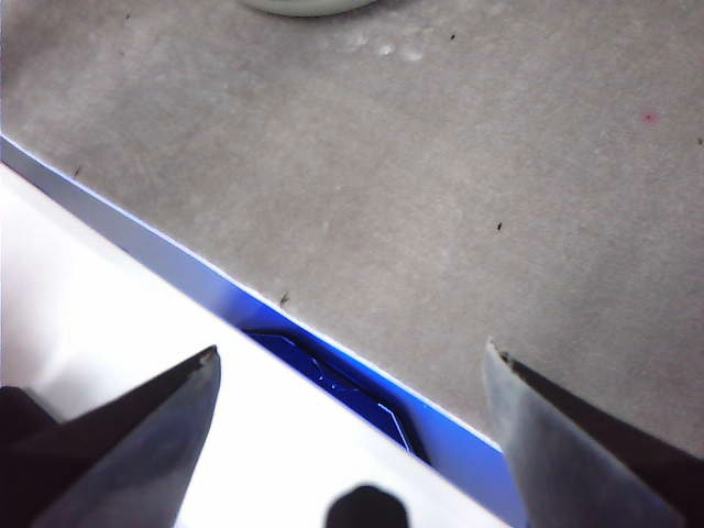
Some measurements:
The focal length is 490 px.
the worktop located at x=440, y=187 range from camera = 0.362 metres
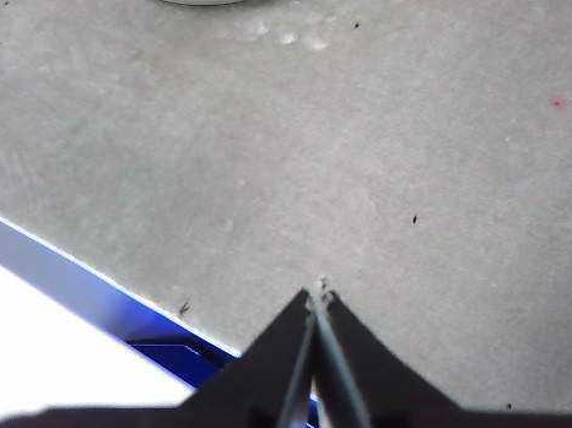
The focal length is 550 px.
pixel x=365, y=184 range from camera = 0.375 metres
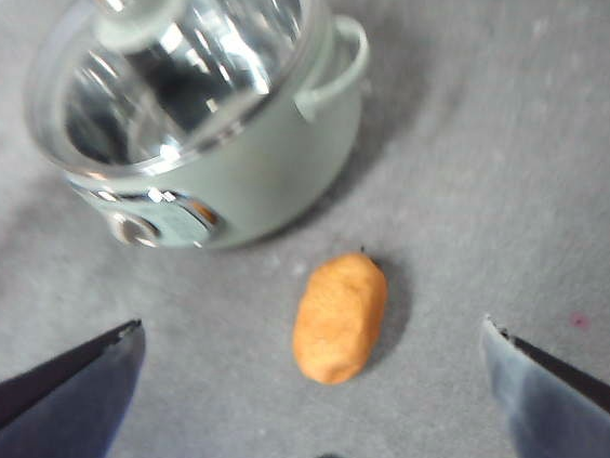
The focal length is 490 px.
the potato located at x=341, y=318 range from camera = 0.313 metres
